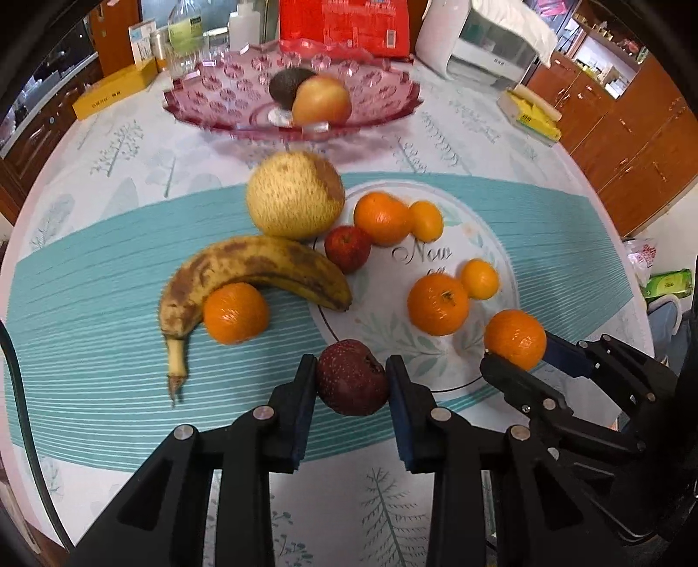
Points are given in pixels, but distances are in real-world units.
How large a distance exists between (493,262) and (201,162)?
31.2 centimetres

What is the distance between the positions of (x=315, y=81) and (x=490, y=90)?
552 mm

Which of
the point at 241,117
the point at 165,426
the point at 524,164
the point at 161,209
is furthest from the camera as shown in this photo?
the point at 524,164

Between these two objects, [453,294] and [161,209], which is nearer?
[453,294]

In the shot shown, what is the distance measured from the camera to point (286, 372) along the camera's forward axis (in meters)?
0.17

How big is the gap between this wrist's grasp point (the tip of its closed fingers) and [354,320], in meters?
0.06

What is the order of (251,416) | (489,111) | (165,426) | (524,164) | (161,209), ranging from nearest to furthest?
(251,416)
(165,426)
(161,209)
(524,164)
(489,111)

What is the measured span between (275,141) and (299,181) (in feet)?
0.48

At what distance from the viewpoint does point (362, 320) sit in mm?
191

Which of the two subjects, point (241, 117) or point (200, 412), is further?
point (241, 117)

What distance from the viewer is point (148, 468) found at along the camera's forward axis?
0.04m

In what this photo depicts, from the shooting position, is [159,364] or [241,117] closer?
[159,364]

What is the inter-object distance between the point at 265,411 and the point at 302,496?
0.11m

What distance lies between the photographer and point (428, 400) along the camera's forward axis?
86mm

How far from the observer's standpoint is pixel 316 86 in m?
0.20

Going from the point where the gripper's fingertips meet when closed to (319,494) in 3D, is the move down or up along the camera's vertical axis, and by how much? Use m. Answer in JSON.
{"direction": "down", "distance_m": 0.096}

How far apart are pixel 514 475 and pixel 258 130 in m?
0.22

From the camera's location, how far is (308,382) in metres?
0.10

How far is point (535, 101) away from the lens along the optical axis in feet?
1.14

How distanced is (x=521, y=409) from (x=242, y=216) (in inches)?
9.30

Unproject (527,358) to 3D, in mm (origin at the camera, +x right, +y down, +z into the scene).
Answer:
(100, 35, 122)

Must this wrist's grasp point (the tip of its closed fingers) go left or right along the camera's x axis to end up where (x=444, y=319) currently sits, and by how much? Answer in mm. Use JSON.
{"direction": "right", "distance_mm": 64}

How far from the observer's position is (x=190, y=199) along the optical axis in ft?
0.67

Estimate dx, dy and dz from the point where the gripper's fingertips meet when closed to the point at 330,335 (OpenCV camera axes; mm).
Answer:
(-11, -8, 52)

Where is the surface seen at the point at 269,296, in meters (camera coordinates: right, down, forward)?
(-0.055, 0.000, 0.185)

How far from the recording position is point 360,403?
100 mm

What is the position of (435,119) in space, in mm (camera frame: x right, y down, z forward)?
(131, -263, 323)
